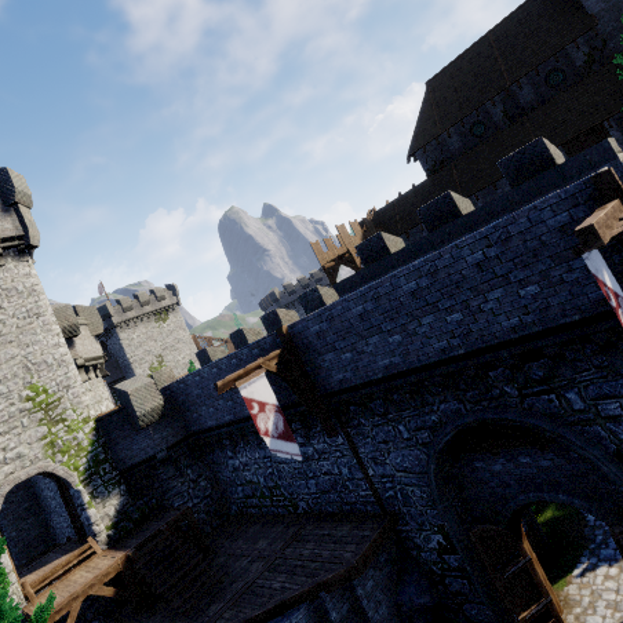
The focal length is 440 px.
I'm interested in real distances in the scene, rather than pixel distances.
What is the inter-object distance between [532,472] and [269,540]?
32.2 feet

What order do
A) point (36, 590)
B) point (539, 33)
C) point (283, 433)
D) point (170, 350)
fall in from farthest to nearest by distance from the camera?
point (170, 350) → point (539, 33) → point (36, 590) → point (283, 433)

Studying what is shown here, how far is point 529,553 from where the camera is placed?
14.3 m

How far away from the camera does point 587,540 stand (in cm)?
1656

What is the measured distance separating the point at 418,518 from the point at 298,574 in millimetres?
4113

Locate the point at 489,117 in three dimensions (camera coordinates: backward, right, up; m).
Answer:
(-34.90, 14.05, 15.48)

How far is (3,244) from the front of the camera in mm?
19108

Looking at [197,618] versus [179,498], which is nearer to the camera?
[197,618]

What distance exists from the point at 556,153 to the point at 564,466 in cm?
868

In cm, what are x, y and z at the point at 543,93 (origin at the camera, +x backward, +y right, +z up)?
(-3233, 1688, 1610)

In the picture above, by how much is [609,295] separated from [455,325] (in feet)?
15.5

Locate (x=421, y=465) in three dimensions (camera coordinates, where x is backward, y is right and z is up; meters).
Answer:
(-14.17, 3.26, -4.58)

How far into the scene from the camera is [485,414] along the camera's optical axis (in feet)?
39.9

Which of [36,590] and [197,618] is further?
[36,590]

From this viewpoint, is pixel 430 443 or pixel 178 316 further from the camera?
pixel 178 316

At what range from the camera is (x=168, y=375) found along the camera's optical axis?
26.8 metres

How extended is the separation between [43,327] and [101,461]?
6.60 metres

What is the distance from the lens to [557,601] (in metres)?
14.3

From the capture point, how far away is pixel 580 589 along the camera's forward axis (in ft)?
48.7

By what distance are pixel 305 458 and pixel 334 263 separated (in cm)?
2234

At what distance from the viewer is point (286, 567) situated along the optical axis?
1516 centimetres

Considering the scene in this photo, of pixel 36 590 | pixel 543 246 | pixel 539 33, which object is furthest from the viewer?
pixel 539 33

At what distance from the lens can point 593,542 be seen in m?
16.4
